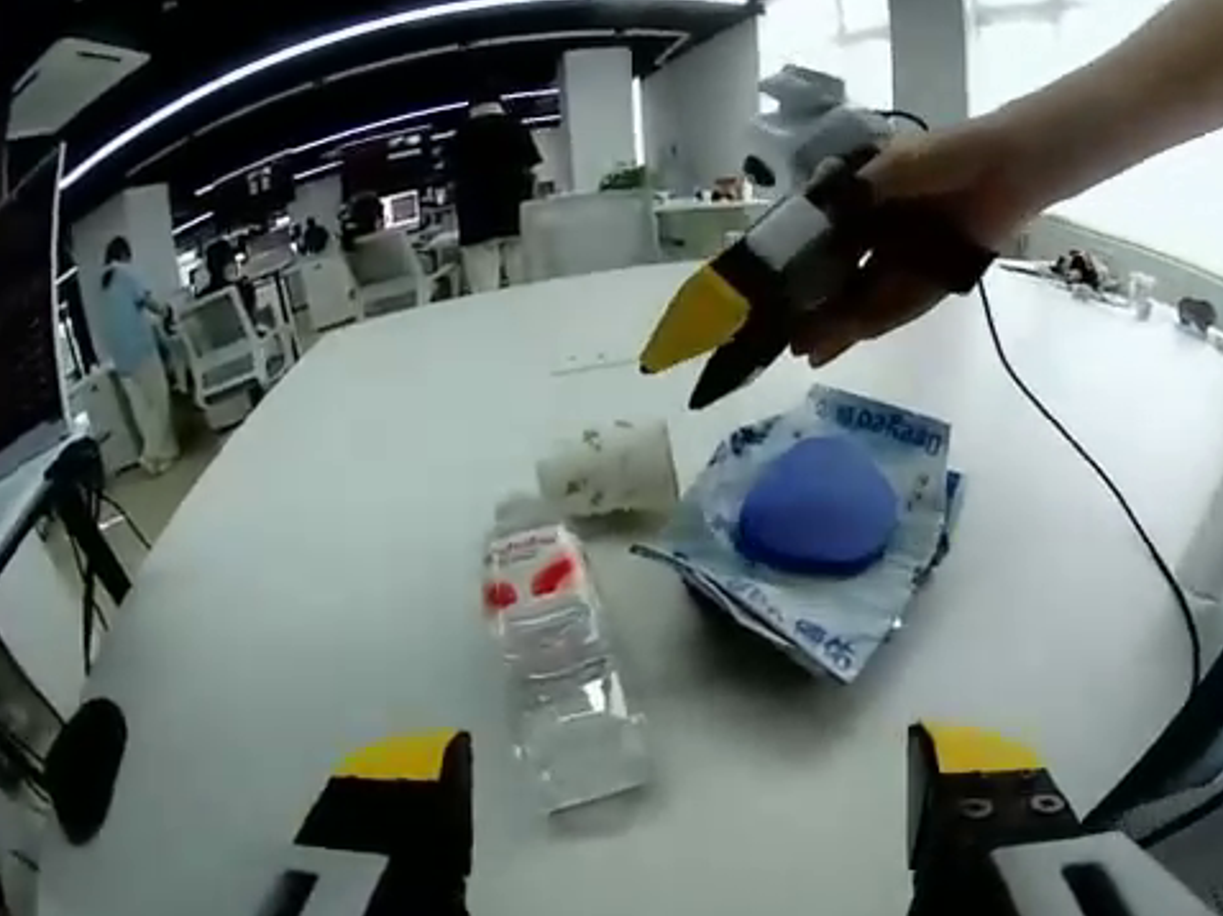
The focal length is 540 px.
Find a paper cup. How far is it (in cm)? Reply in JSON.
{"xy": [607, 469], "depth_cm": 30.6}
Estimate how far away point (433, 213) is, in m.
2.886
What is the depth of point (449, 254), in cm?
272.1
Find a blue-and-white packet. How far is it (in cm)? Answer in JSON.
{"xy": [830, 623], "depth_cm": 21.5}
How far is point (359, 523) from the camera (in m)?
0.351
